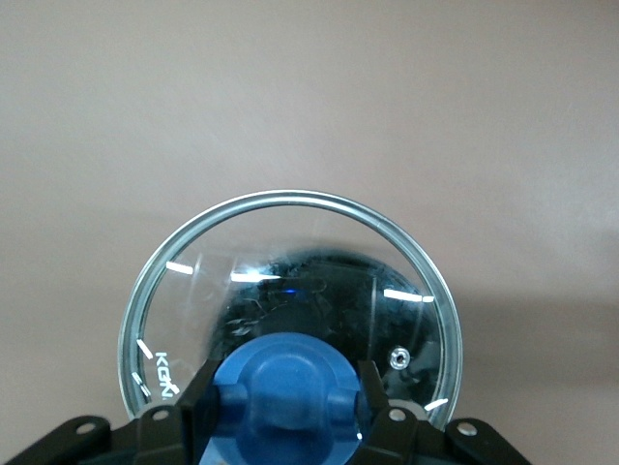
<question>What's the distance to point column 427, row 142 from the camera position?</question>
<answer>approx. 33.2 centimeters</answer>
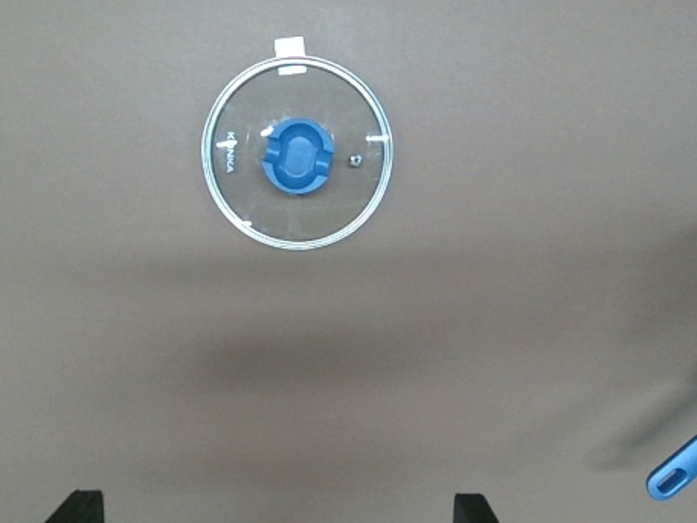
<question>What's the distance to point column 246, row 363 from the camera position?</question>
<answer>approx. 57.5 centimeters</answer>
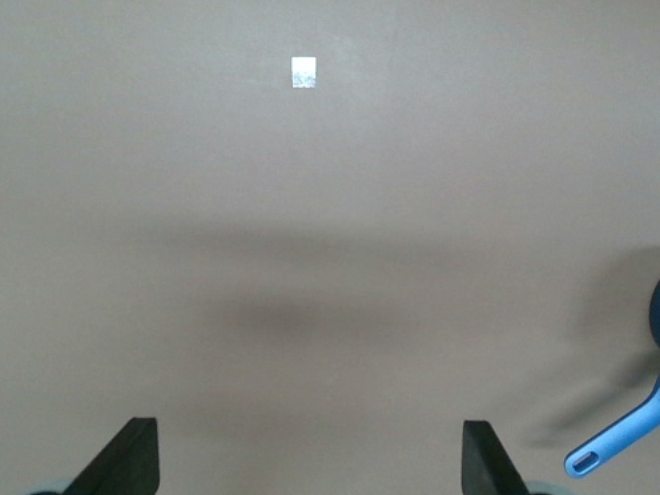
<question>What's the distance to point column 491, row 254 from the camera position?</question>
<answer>approx. 58.0 centimeters</answer>
